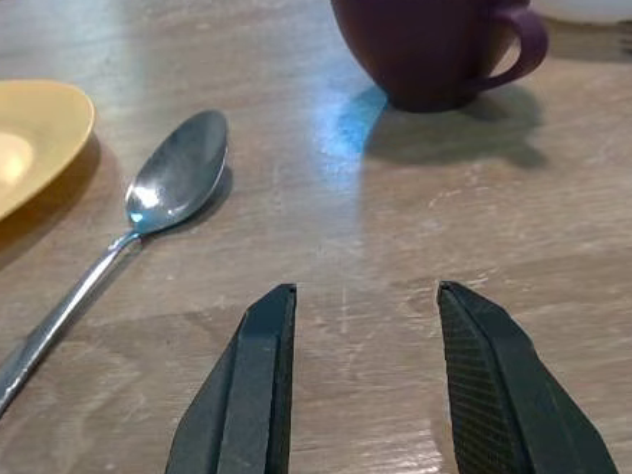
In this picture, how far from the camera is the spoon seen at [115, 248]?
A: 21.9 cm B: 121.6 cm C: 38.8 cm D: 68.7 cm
A
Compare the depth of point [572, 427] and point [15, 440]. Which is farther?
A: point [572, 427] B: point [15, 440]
B
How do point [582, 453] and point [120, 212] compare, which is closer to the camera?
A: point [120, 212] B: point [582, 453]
B
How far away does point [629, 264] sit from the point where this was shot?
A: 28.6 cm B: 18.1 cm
B
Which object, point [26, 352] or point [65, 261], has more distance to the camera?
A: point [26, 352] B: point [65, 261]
B
